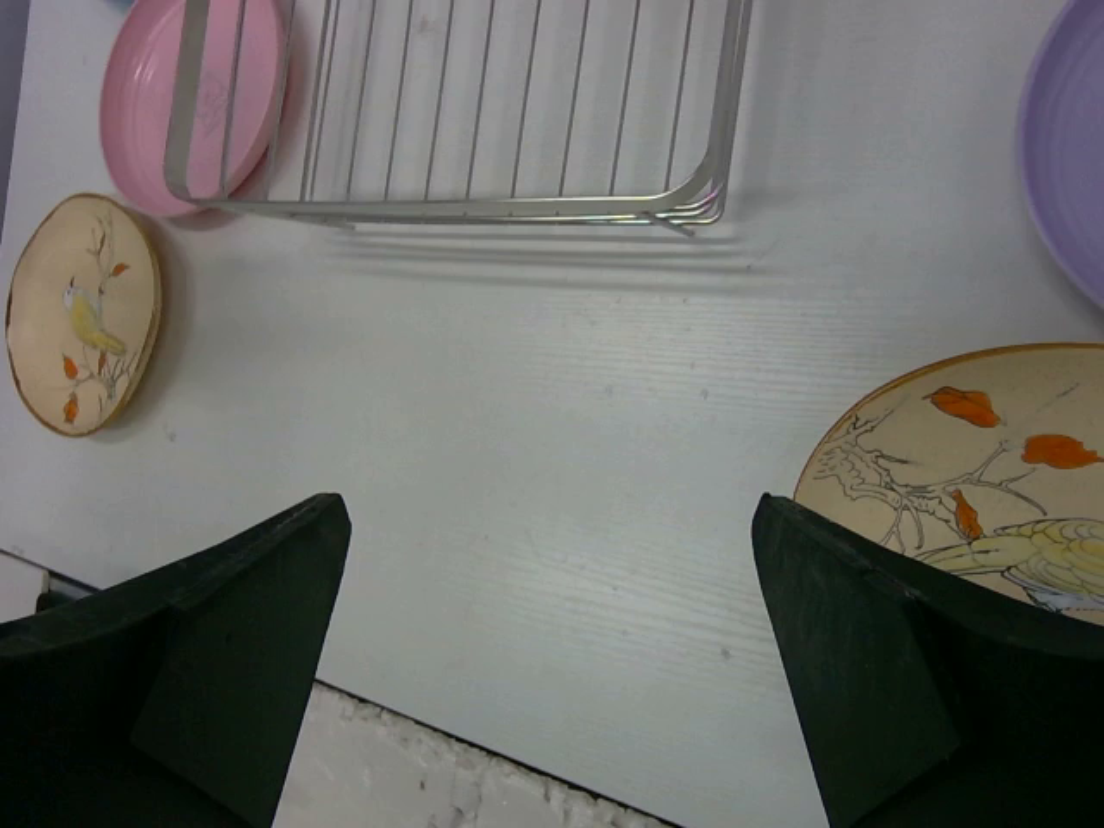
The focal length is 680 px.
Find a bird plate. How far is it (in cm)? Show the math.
Pixel: (87, 283)
Endpoints: (59, 432), (106, 199)
Span in pixels = √((106 − 59)² + (432 − 199)²) = 238 px
Real span ≈ 19.5 cm
Distance = focal length × real span / span in pixels = 680 × 19.5 / 238 = 55.7 cm
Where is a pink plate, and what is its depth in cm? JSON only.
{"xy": [135, 102], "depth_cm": 54.8}
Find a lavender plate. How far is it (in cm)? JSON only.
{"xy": [1063, 95], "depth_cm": 28.3}
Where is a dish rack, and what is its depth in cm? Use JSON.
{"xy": [432, 111], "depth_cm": 43.1}
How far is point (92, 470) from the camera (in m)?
0.57
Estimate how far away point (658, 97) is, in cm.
36.6
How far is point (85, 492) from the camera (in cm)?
57.1
